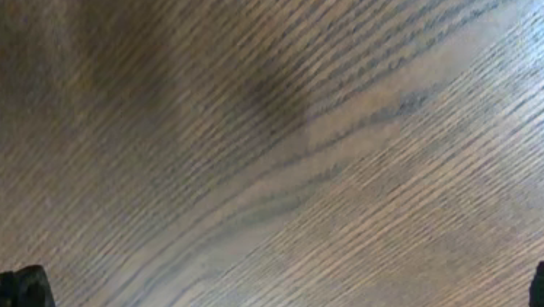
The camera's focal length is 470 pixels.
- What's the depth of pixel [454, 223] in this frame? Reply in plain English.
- The distance from the camera to pixel [454, 223] is 16.4 cm.
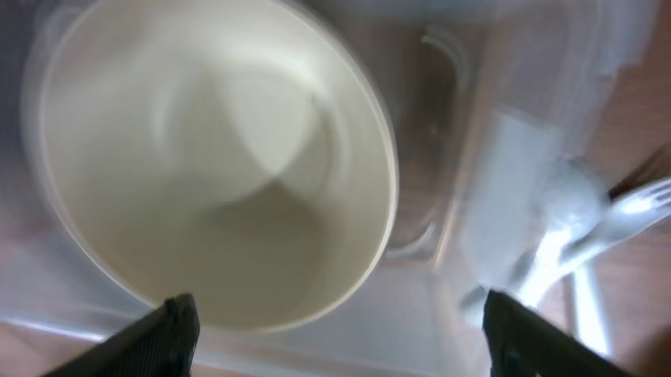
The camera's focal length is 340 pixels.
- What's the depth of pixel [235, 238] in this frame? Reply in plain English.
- The distance from the camera to pixel [235, 238] is 21.4 cm.
